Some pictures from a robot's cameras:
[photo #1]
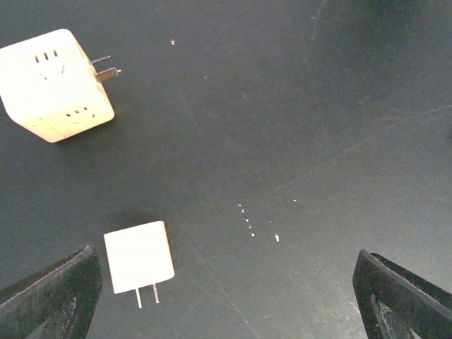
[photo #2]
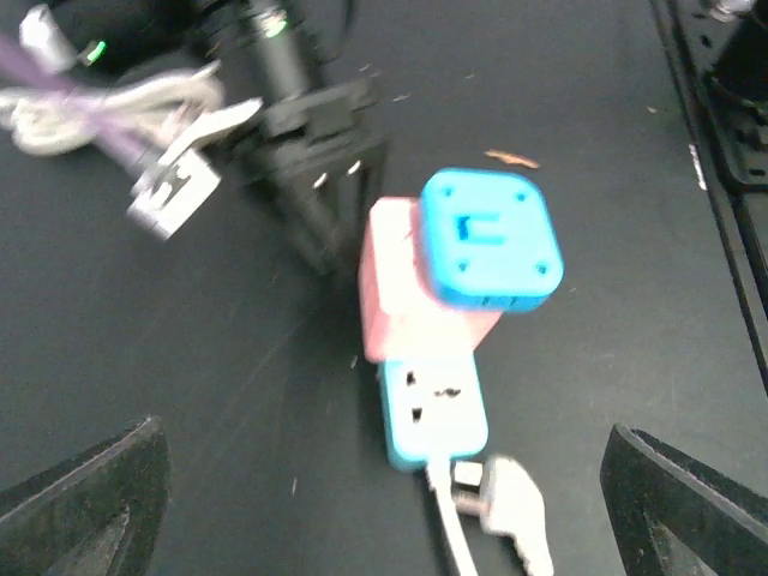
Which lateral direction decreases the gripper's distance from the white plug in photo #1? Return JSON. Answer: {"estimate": "left"}
